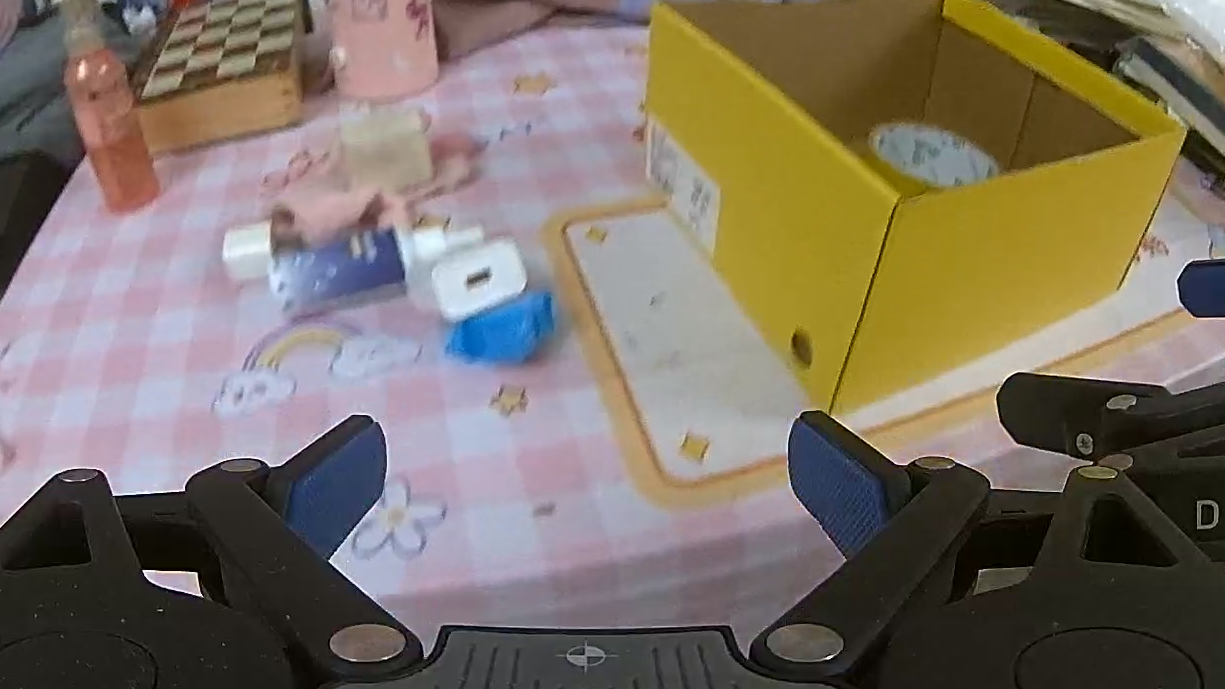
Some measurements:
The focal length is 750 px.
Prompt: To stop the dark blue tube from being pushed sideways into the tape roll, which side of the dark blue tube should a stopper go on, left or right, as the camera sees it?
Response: Right.

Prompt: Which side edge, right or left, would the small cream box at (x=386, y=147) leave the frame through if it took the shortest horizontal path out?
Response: Left.

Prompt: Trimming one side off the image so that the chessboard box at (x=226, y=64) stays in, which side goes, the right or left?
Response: Right.

